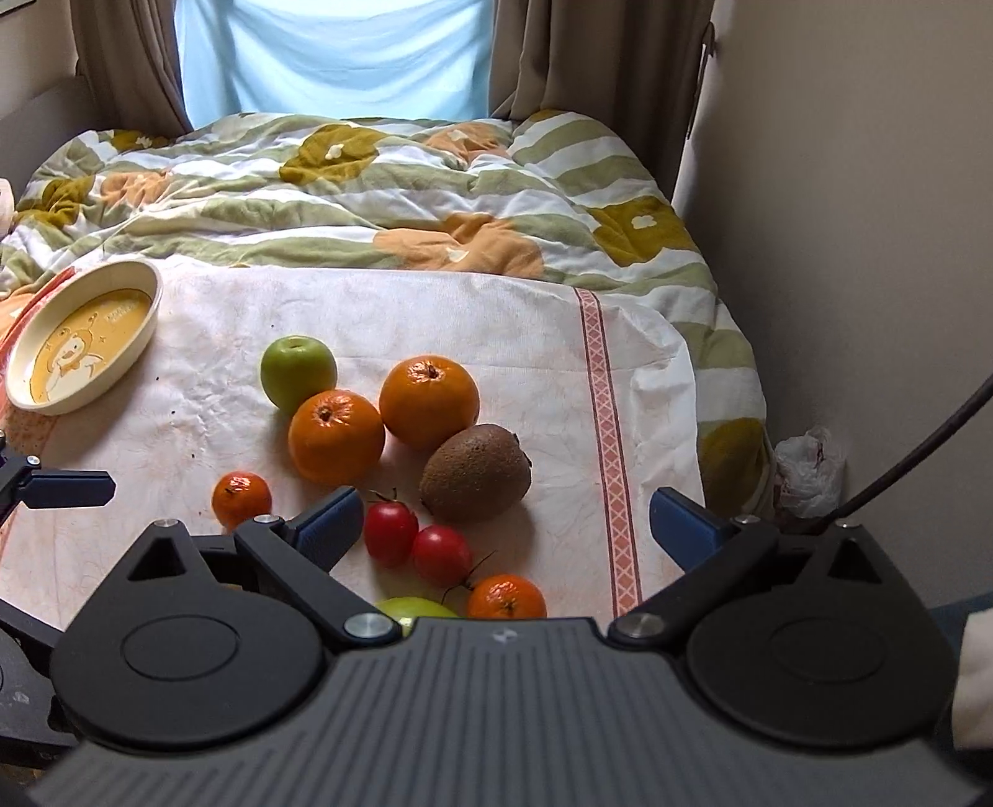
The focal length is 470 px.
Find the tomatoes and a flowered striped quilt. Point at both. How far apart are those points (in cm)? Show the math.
Tomatoes: at (443, 557), depth ≈ 22.1 cm
Flowered striped quilt: at (372, 180), depth ≈ 82.6 cm
Gap across the image ≈ 53.3 cm
Depth gap = 82.6 - 22.1 = 60.5 cm
Distance = √(gap across the image² + depth gap²) = √(53.3² + 60.5²) = 80.6 cm
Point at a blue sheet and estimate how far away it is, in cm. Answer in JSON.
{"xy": [336, 56], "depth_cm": 117.5}
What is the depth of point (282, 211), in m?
0.787
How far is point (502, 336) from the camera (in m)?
0.366
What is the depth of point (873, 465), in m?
0.527
